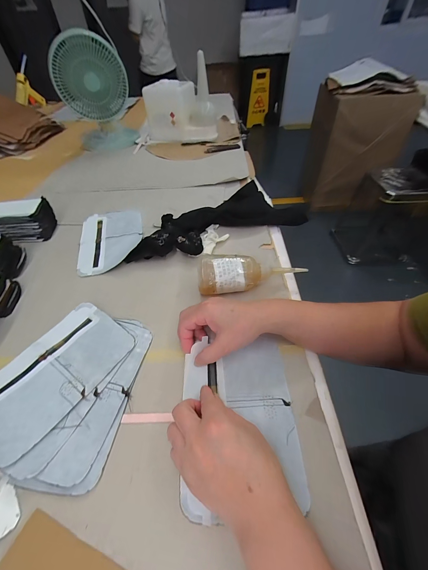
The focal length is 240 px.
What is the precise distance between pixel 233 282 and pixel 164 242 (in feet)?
0.54

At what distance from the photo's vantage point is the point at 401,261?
151.6cm

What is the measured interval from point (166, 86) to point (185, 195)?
0.43 metres

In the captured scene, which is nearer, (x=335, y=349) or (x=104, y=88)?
(x=335, y=349)

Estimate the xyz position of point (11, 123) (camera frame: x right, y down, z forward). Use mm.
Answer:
(-695, -557, 830)

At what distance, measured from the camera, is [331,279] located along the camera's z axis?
5.053 feet

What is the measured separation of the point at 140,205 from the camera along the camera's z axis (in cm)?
58.8

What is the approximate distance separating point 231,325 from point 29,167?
879mm

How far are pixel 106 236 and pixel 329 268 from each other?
144.9cm

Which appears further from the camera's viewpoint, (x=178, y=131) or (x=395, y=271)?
(x=395, y=271)

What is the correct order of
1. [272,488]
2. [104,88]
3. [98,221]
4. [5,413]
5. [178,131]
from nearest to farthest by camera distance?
[272,488] → [5,413] → [98,221] → [104,88] → [178,131]

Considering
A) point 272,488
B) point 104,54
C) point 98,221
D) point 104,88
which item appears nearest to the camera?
point 272,488

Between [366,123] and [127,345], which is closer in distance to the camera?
[127,345]

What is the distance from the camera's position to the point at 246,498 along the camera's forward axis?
0.19 metres

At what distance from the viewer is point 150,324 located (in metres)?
0.38

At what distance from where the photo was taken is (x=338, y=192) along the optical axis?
1.82 meters

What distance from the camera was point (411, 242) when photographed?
1808mm

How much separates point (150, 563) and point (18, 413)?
215mm

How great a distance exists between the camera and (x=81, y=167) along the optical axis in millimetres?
712

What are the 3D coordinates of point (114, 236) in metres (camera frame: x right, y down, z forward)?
(-0.216, -0.106, 0.524)

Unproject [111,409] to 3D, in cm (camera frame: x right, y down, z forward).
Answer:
(-12.6, 15.3, 29.8)

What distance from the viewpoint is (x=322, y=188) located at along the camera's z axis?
1795 millimetres

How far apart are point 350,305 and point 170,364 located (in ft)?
0.88
